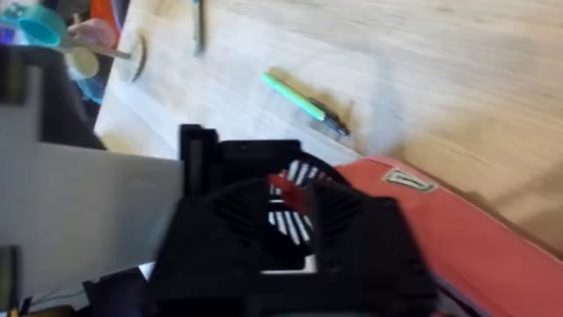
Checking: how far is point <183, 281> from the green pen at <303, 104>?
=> 27.8 centimetres.
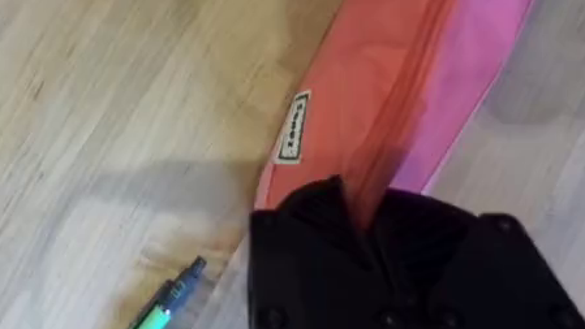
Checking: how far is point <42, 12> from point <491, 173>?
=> 27.9 centimetres.
